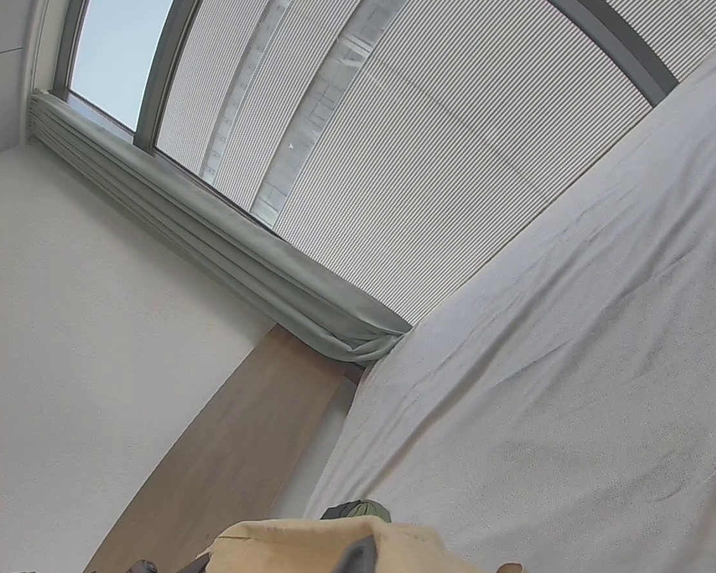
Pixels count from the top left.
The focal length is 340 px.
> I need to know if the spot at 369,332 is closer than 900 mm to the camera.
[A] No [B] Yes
A
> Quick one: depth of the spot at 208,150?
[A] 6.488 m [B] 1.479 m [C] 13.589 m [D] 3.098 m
B
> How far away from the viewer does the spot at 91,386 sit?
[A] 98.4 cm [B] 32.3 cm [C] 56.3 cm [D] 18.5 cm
A
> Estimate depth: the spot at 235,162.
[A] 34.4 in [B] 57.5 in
B
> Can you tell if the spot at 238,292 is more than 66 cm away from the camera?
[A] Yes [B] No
A
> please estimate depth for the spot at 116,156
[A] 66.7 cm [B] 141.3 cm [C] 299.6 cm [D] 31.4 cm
B
